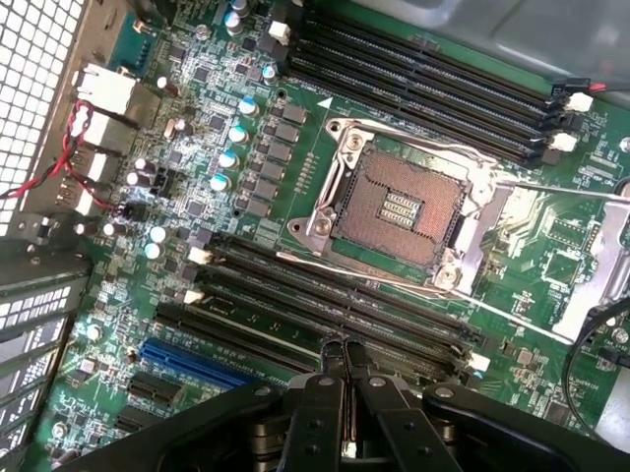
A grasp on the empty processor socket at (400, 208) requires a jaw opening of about 0.06 meters.
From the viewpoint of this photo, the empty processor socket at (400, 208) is 0.20 meters away.
